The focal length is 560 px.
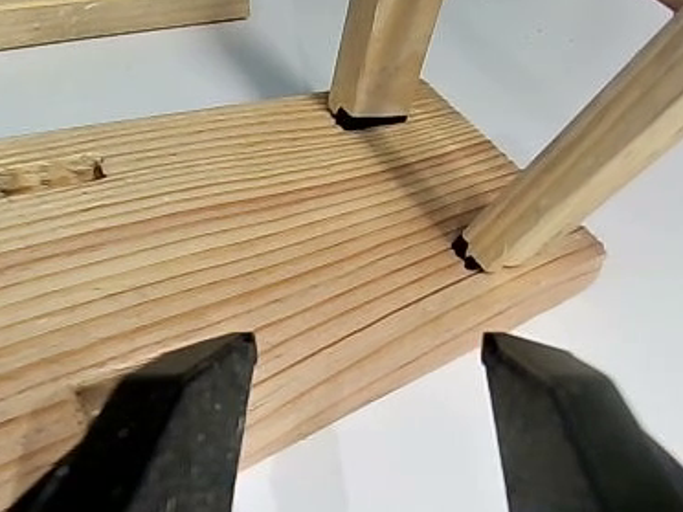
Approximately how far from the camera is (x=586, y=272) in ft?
0.720

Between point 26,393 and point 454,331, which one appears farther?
point 454,331

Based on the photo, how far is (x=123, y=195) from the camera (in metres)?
0.189

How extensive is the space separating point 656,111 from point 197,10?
24.4 cm

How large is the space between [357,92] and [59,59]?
0.138 m

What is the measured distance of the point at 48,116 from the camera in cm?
24.2

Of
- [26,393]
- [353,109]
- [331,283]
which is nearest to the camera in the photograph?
[26,393]

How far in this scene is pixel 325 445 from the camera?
6.49 inches

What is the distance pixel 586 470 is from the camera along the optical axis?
0.060 m

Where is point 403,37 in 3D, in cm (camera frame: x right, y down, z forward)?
(2.5, -8.5, 22.9)

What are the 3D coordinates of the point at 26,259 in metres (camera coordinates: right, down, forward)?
(-0.087, 0.002, 0.165)

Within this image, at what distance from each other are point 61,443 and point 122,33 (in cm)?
22.6

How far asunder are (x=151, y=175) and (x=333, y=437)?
0.107 metres

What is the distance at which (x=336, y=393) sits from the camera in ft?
0.526

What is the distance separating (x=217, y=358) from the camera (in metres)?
0.090

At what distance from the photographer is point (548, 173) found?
16.9cm

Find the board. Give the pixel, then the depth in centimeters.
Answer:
(162, 239), 17.9 centimeters

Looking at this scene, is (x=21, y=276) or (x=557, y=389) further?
(x=21, y=276)
